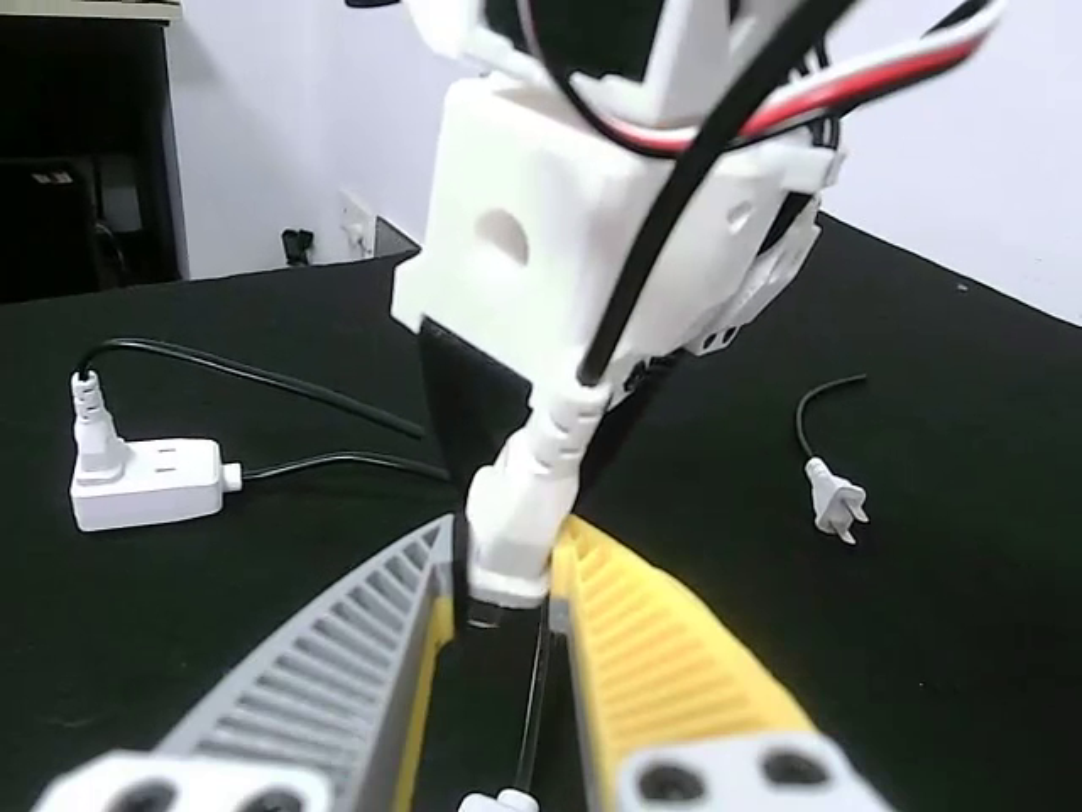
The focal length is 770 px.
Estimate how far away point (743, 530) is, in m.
0.337
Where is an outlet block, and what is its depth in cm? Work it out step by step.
Pixel: (142, 481)
Edge pixels: (150, 440), (160, 522)
Apparent size = √((160 − 150)² + (522 − 440)²) = 83 px
True size ≈ 3.2 cm
Depth = focal length × true size / apparent size = 770 × 3.2 / 83 = 29.7 cm
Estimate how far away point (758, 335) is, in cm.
49.2
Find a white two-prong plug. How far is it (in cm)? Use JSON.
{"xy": [514, 508], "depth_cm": 12.0}
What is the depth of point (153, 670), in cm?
24.1
